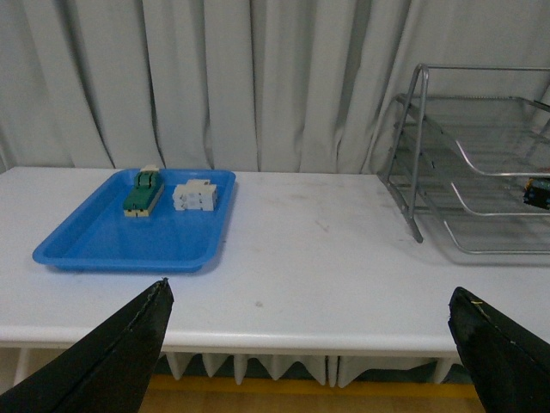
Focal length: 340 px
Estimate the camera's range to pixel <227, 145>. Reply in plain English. Around 74.6 cm.
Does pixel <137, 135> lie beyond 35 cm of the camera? yes
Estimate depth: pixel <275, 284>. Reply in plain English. Roughly 47.7 cm from the viewpoint.
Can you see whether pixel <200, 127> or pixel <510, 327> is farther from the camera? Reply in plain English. Pixel <200, 127> is the farther one.
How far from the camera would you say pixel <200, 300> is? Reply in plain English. 44.8 cm or so.
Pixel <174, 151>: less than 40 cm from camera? no
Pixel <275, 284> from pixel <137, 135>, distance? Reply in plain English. Approximately 47.6 cm.
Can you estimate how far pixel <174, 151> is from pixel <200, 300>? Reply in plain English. approx 41.6 cm
